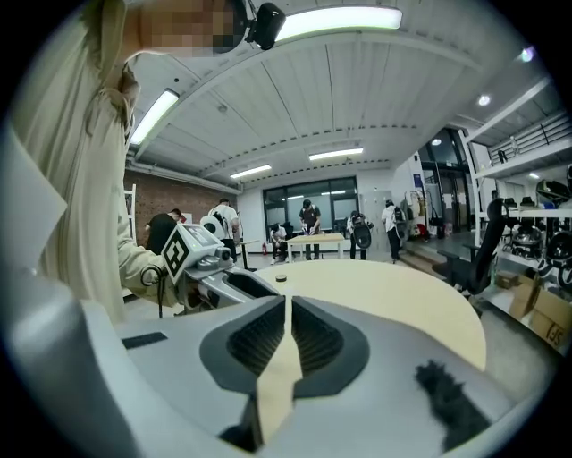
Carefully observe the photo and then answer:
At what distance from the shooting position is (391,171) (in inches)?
142.14

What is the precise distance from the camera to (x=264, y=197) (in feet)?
16.23

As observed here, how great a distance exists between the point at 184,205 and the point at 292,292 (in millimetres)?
3956

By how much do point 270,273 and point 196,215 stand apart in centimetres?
377.9

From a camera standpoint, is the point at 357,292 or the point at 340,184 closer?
the point at 357,292

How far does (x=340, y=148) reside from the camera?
305.8 cm

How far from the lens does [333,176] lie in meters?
4.24

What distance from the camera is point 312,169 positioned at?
4.37 m

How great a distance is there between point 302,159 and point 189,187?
338.7cm

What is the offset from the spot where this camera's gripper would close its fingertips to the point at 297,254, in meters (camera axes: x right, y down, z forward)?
(0.344, 0.772, 4.236)

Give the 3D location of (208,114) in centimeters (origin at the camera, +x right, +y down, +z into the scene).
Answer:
(-125.3, -183.4, 160.2)

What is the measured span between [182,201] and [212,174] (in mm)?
1218

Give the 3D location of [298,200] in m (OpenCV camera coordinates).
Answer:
(0.399, -1.008, 4.723)

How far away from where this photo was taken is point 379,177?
377.5 cm

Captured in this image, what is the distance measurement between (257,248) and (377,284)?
483.3 cm

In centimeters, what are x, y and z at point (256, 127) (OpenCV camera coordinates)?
(-58.1, -192.1, 216.8)

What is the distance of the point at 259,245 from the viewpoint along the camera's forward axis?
5.07 meters

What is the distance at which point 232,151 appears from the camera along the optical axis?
286.1cm

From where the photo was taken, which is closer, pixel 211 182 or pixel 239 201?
pixel 211 182

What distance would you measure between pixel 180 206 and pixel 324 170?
454.1cm

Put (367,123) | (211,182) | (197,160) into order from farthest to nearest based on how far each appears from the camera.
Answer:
(211,182)
(197,160)
(367,123)

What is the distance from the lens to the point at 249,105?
5.251 feet

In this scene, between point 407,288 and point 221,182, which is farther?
point 221,182

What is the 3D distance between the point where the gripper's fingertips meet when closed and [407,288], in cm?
66.4

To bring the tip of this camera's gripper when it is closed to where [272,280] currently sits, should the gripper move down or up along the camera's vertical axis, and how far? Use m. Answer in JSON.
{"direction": "down", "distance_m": 0.221}

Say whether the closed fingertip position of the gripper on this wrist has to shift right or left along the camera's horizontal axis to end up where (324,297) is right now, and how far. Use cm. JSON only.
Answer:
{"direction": "right", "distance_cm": 16.0}

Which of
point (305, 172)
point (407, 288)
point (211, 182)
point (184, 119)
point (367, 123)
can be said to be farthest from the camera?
point (305, 172)
